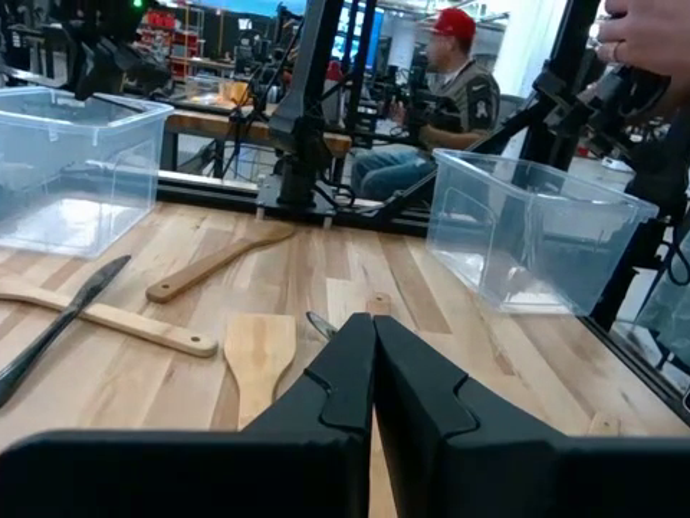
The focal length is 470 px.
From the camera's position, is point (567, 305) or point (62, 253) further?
point (567, 305)

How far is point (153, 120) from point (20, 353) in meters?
0.347

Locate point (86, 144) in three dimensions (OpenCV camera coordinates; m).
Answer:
(-0.261, -0.116, 0.461)

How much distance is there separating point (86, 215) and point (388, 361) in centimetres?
50.4

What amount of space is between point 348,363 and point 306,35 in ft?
2.171

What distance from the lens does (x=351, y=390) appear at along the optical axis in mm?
69

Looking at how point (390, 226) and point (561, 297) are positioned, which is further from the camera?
point (390, 226)

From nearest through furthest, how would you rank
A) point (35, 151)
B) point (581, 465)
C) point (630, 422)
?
point (581, 465)
point (630, 422)
point (35, 151)

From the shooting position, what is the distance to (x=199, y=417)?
11.59 inches

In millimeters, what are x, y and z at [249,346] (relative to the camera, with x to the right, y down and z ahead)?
(-76, 69, 368)

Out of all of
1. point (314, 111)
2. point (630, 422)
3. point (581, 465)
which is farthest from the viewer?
point (314, 111)

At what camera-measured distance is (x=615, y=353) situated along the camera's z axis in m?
0.484

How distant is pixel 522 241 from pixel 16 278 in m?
0.504

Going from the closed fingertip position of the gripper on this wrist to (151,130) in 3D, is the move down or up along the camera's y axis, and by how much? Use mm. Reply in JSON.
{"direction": "up", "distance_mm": 188}

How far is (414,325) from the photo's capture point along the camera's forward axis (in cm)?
45.5

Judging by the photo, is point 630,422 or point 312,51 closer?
point 630,422

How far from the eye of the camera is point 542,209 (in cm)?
50.9

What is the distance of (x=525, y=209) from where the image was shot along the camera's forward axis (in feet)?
1.668

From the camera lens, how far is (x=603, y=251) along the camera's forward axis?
55.8cm

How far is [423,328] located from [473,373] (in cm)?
7.1

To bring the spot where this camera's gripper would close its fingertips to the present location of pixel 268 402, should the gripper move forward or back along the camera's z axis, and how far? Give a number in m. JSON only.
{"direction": "forward", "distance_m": 0.205}

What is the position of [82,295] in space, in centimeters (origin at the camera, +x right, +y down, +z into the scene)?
(-22.3, 3.1, 38.5)

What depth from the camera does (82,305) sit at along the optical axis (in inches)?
14.76

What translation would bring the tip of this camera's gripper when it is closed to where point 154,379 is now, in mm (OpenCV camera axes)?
(-139, 63, 208)

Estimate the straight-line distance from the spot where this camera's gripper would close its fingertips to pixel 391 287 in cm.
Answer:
41.8

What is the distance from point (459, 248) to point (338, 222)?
19.4 centimetres

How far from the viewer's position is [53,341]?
0.333 metres
